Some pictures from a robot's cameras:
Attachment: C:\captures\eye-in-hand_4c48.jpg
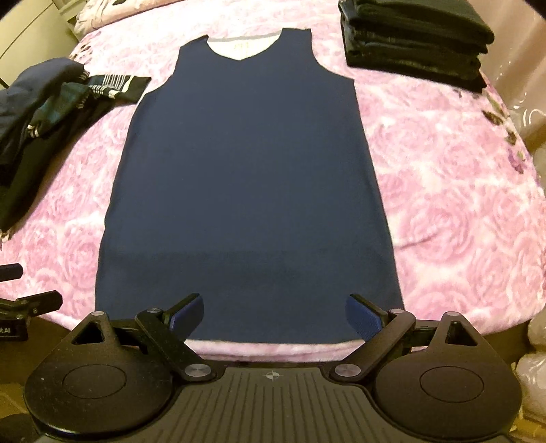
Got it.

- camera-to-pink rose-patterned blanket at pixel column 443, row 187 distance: 11.3 inches
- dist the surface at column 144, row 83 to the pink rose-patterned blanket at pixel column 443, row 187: 22.9 inches
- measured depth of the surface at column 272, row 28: 17.3 inches
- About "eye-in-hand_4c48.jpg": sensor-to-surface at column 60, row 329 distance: 11.6 inches
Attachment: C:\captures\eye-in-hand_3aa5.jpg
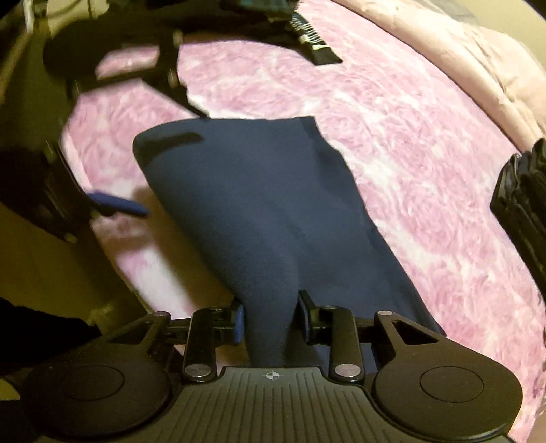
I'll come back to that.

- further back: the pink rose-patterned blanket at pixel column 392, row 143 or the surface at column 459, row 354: The pink rose-patterned blanket at pixel column 392, row 143
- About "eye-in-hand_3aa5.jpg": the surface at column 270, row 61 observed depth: 16.0 inches
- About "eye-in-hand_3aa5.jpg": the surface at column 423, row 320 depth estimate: 8.4 inches
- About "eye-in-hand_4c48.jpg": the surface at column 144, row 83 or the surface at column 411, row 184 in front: The surface at column 411, row 184
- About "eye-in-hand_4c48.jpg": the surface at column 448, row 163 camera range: 11.6 inches
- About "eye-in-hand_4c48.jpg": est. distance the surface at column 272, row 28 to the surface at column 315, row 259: 20.7 inches
